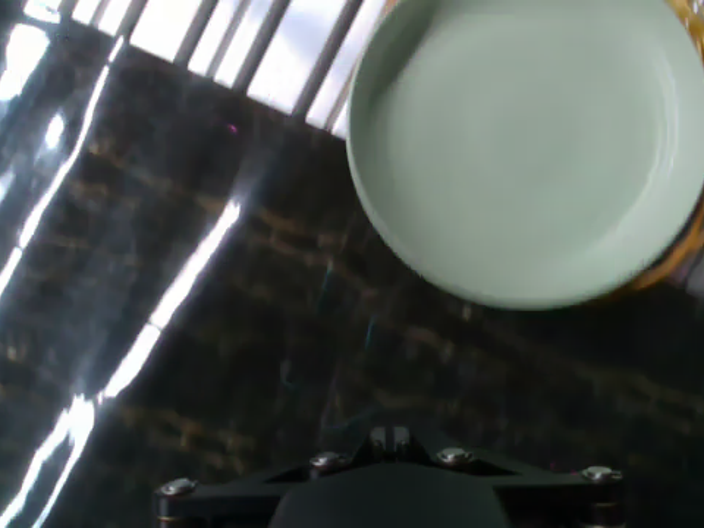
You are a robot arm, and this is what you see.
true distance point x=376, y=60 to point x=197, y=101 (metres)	0.118
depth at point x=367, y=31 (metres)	0.400
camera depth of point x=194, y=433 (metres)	0.433
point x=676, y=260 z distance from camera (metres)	0.388
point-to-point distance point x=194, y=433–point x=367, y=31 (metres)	0.273
